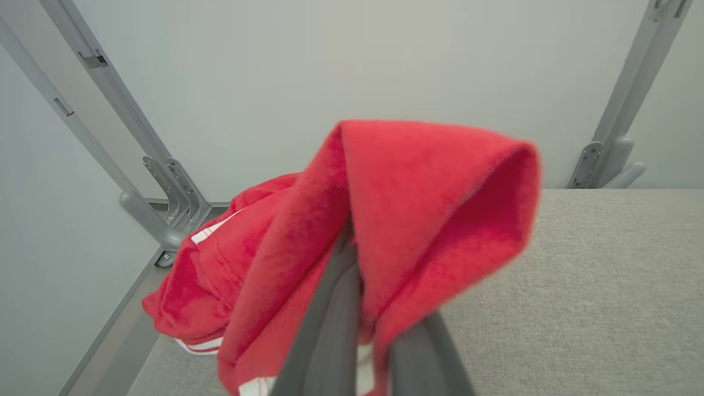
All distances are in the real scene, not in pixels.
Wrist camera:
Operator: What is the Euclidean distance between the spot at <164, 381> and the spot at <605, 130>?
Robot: approximately 76.7cm
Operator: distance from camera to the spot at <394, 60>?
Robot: approximately 51.3cm
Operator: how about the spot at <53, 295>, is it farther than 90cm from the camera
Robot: no
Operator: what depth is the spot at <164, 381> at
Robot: approximately 24.2cm
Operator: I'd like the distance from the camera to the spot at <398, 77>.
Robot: approximately 53.3cm
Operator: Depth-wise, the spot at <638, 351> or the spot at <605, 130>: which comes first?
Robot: the spot at <638, 351>
